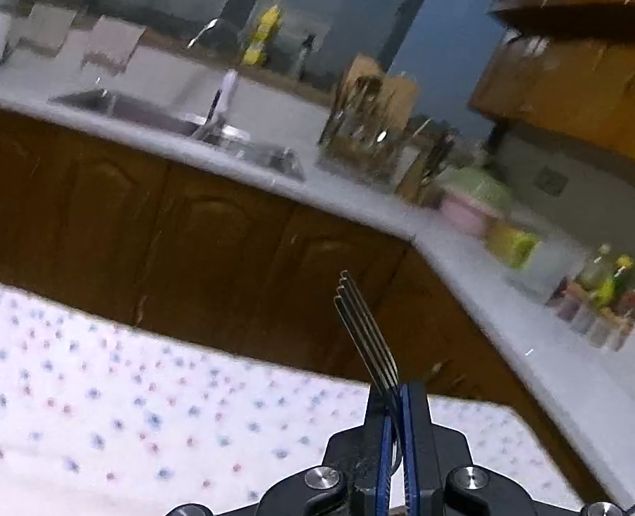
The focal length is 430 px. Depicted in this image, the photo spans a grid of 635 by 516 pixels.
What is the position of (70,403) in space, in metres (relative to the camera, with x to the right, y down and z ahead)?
(-0.232, 0.125, 0.335)

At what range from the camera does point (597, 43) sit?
1037 millimetres

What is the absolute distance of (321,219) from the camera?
3.950ft

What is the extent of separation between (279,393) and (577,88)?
1.239 metres

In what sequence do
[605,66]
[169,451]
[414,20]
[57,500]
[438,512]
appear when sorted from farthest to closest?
1. [414,20]
2. [605,66]
3. [169,451]
4. [57,500]
5. [438,512]

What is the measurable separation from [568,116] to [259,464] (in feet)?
4.140

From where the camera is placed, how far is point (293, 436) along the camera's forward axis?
41.7cm

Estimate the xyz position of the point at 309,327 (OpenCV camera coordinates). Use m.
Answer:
(-0.027, 0.216, 1.339)

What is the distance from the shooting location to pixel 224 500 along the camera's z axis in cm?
31.5

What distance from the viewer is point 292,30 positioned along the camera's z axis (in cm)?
156.8

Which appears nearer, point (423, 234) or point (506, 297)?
point (506, 297)

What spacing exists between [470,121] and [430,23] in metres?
0.491

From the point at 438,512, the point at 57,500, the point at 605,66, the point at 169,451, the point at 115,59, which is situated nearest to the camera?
the point at 438,512

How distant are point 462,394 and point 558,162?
1.138 metres

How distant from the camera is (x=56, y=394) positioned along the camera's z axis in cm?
33.5

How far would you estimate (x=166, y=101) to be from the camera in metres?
1.501

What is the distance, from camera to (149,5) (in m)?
1.482

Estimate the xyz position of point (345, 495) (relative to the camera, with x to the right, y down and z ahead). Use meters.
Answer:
(0.004, 0.045, 0.074)

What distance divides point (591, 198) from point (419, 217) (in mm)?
621

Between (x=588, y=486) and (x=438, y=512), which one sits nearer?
(x=438, y=512)

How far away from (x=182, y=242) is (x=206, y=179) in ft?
0.632

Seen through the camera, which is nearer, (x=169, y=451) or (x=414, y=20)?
(x=169, y=451)

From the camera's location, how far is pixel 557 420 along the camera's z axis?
1.860ft
